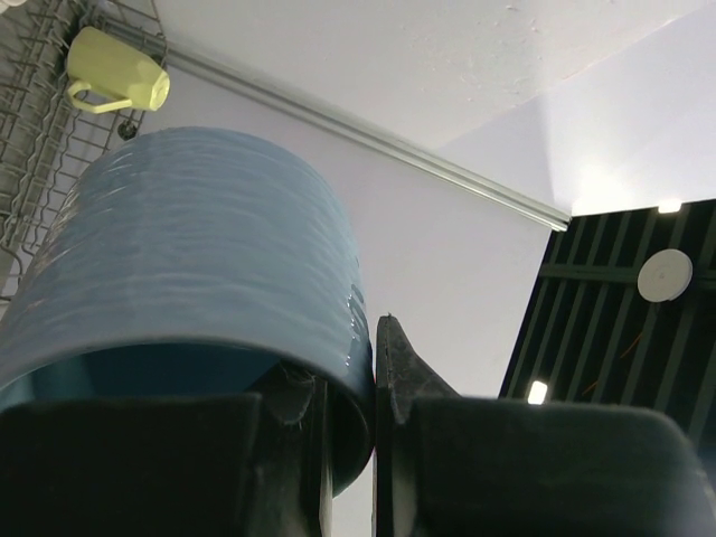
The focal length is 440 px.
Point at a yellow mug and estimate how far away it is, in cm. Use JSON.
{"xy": [118, 73], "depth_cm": 59.3}
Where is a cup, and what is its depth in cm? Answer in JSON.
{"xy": [190, 257], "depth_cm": 8.9}
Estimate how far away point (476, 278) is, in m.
0.93
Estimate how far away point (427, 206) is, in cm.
88.3
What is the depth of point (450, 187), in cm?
89.2
